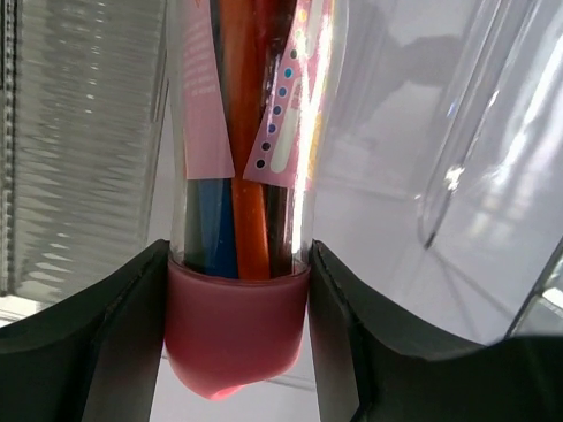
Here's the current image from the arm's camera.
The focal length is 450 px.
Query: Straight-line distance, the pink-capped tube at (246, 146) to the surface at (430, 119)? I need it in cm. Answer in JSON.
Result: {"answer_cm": 24.1}
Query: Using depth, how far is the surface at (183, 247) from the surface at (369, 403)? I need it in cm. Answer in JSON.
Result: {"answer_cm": 6.8}
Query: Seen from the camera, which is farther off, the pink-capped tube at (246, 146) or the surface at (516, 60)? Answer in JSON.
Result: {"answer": "surface at (516, 60)"}
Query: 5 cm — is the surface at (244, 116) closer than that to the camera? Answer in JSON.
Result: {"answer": false}
